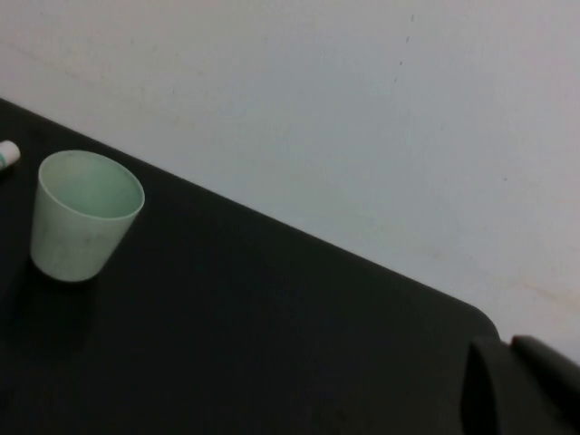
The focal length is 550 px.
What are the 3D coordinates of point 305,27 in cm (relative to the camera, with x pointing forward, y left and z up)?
(53.7, -2.2, 19.2)

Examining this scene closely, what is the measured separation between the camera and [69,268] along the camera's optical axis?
437 mm

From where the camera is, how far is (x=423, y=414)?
541mm

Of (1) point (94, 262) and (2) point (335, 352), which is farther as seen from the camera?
(2) point (335, 352)

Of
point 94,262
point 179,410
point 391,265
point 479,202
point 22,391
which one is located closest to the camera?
point 22,391

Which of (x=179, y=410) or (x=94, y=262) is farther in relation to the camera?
(x=94, y=262)

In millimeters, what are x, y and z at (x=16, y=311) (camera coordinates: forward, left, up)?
(411, 198, -65)

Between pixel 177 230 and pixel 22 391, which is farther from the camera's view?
pixel 177 230

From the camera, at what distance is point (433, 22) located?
52.8 cm

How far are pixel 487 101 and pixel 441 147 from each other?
66mm

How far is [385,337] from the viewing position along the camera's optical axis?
0.600m

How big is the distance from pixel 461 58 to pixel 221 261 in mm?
315

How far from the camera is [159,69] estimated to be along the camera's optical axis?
1.870 feet

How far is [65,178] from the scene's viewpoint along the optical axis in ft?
1.461

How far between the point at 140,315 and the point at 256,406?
123 mm

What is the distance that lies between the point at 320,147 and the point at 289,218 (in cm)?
10.6

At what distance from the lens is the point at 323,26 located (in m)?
0.535

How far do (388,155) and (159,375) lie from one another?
344 millimetres

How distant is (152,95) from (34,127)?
0.127 metres

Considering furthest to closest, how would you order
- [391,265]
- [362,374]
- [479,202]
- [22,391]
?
[391,265] > [479,202] > [362,374] > [22,391]

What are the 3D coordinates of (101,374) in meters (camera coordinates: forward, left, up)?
(0.407, 0.133, -0.111)

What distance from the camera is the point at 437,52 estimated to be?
54.5 centimetres

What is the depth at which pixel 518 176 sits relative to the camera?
622mm
